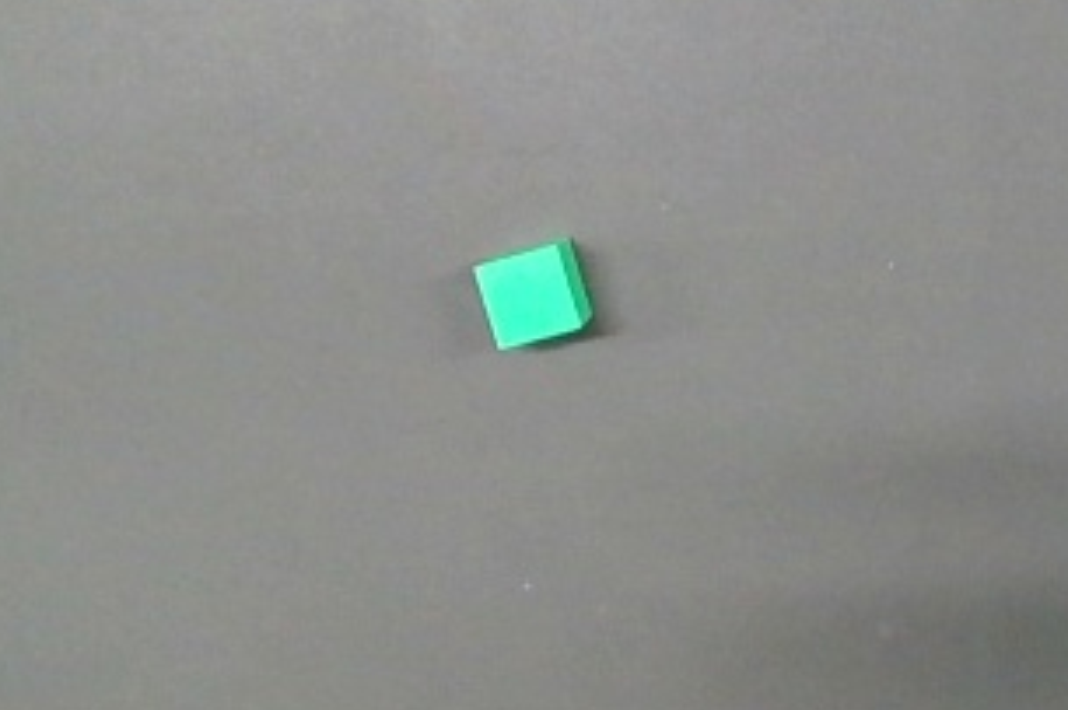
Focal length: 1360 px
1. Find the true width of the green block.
4.3 centimetres.
